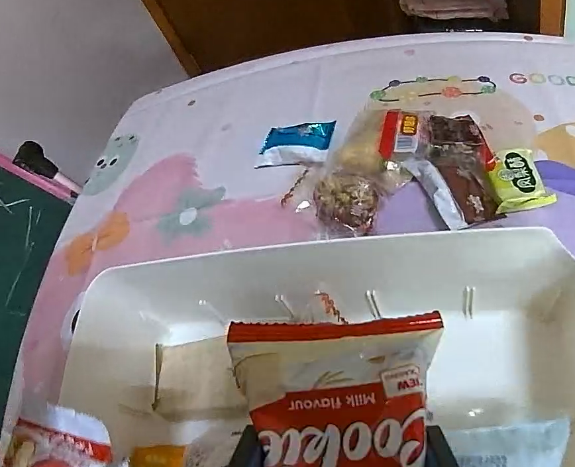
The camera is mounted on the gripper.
How far from the blue packet located at (298,140) is the cartoon tablecloth located at (573,153)?
(A) 24.6 centimeters
(B) 36.2 centimeters
(A)
Compared with the cartoon tablecloth located at (573,153), is the blue packet located at (298,140) closer to the camera?
(A) Yes
(B) No
(B)
point (305,46) further from lens than the red-and-white cookie packet located at (341,405)
(A) Yes
(B) No
(A)
Check which of the brown bar located at (464,166) and point (11,460) is farther from the camera.
(A) point (11,460)
(B) the brown bar located at (464,166)
(B)
what is distance between the green packet located at (520,179) and the red-and-white cookie packet located at (341,405)
(A) 16.6 centimeters
(B) 24.5 centimeters
(B)
Farther one, point (510,191) or point (265,403)?
(A) point (510,191)
(B) point (265,403)
(A)
The green packet located at (520,179): more than 10 centimeters from the lens or not?
(A) No
(B) Yes
(B)
How far away from the viewer does point (563,366) sit?
(A) 18.2 centimeters
(B) 8.7 centimeters
(A)
